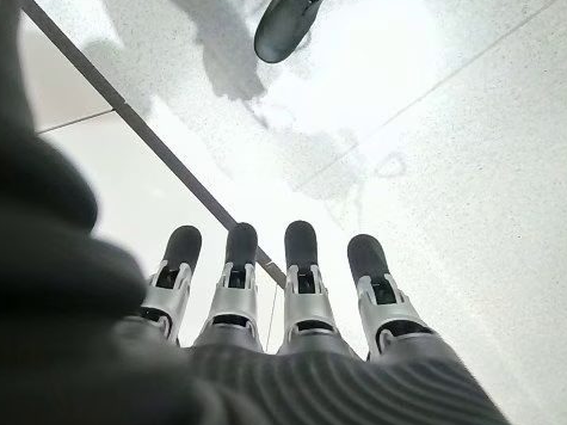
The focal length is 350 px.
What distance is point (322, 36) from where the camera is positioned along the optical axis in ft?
1.843

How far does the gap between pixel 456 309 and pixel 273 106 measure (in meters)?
0.519

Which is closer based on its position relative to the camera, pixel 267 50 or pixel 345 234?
pixel 267 50

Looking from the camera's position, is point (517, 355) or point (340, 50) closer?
point (340, 50)

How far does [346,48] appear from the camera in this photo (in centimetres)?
56.8

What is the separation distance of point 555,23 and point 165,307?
668 mm

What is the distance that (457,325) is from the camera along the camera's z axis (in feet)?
2.380

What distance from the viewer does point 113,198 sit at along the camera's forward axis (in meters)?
0.406

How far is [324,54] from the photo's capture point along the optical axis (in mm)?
570

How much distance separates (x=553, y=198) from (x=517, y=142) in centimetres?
12.1

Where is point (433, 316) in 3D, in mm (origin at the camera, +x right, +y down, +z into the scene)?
(297, 210, 726)

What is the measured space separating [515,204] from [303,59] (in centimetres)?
42.9

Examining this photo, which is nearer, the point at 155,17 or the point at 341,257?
the point at 155,17

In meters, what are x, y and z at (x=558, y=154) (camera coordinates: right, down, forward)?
(0.428, -0.088, 0.615)

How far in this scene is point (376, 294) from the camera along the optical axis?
0.107 meters

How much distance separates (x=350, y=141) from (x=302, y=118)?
88 millimetres

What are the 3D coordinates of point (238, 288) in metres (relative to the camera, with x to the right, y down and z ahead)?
(-0.016, 0.027, 0.122)

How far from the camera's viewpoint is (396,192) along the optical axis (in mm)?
646

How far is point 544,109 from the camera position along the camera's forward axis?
0.591 metres

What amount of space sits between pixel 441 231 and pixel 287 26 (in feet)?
1.407

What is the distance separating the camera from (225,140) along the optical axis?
61.4cm
